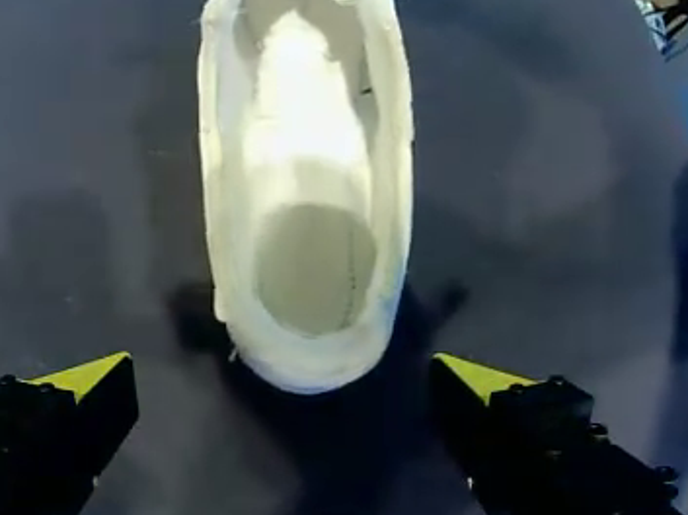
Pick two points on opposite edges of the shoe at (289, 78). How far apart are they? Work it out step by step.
True size ≈ 7.6 cm
Endpoints: (196, 74), (411, 85)
Size in the image = √((411 − 196)² + (85 − 74)²) = 215 px
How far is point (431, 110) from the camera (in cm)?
23.2
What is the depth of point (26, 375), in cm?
21.6
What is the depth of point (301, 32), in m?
0.220
